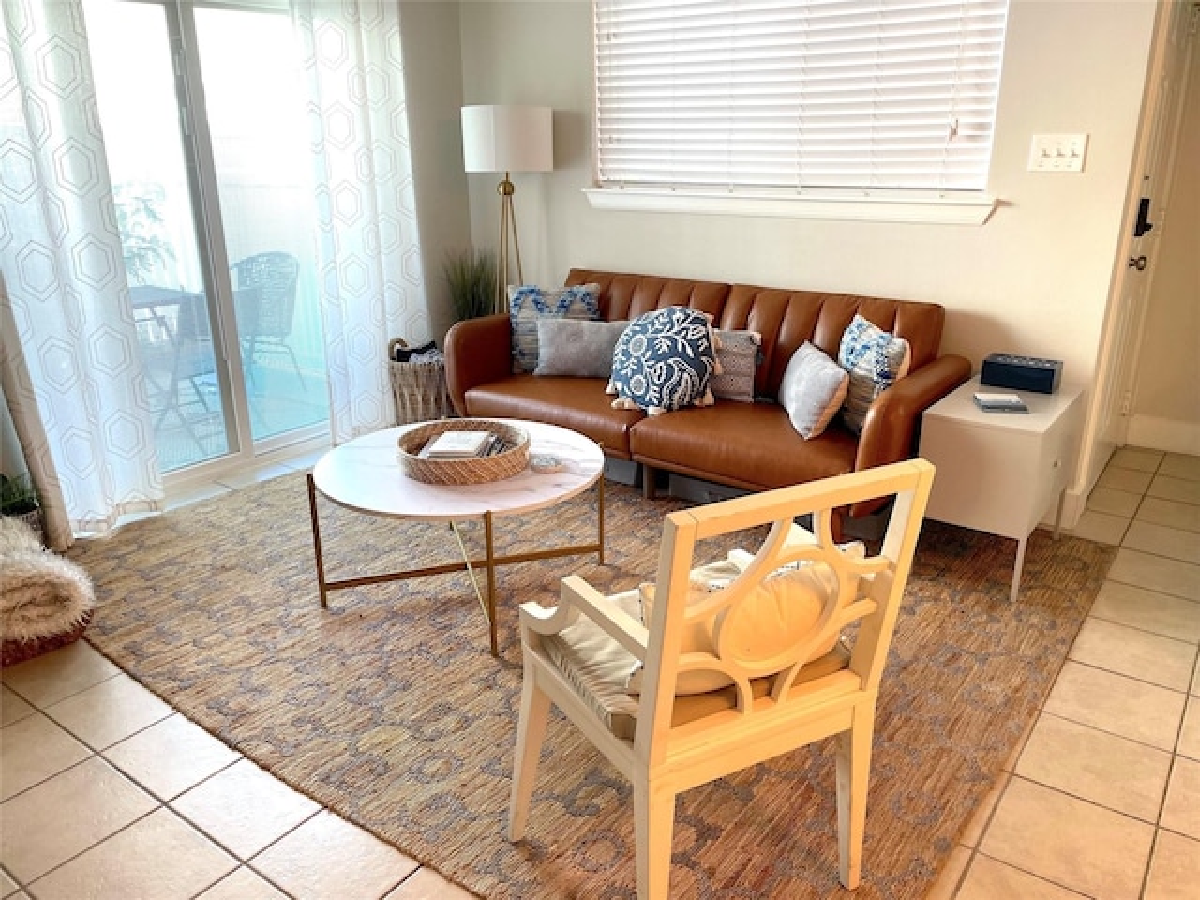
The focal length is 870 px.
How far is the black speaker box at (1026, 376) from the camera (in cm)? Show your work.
Edges: (980, 368), (1061, 378)
Real span ≈ 27.8 cm
Span in the image = √((1061 - 980)² + (378 - 368)²) = 82 px
Depth = focal length × real span / span in the image = 870 × 27.8 / 82 = 295.0 cm
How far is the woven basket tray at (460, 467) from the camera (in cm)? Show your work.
Edges: (398, 452), (529, 452)
Real span ≈ 37.2 cm
Span in the image = 529 - 398 = 131 px
Depth = focal length × real span / span in the image = 870 × 37.2 / 131 = 247.1 cm
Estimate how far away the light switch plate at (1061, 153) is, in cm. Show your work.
Edges: (1028, 152), (1086, 153)
Real span ≈ 19.4 cm
Span in the image = √((1086 - 1028)² + (153 - 152)²) = 58 px
Depth = focal length × real span / span in the image = 870 × 19.4 / 58 = 291.0 cm
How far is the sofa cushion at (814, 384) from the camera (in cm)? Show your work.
Edges: (839, 365), (792, 427)
Real span ≈ 26.1 cm
Span in the image = √((839 - 792)² + (427 - 365)²) = 78 px
Depth = focal length × real span / span in the image = 870 × 26.1 / 78 = 291.1 cm
